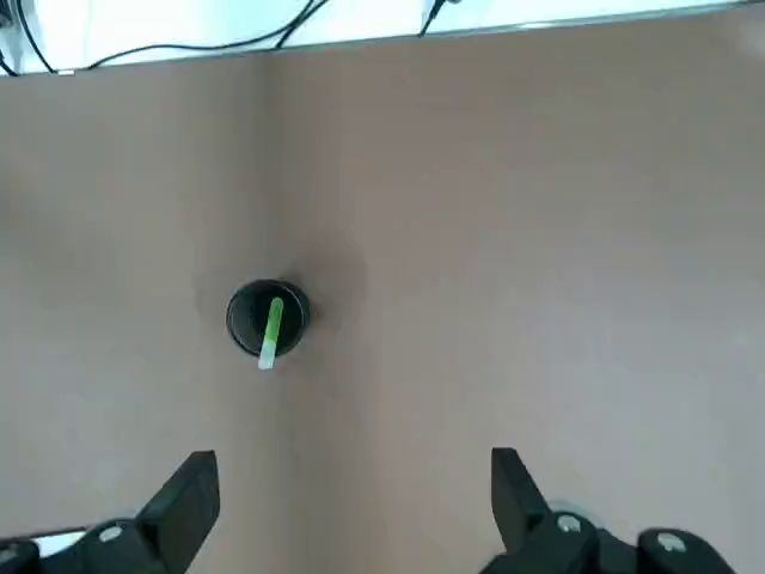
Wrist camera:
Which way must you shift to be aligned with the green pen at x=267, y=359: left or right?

left

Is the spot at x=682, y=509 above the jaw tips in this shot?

no

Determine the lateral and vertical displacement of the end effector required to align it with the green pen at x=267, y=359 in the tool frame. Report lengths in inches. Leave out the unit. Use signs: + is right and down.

-4.8, 2.6

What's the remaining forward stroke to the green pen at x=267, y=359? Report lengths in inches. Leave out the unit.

13.9

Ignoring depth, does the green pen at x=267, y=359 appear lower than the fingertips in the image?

no

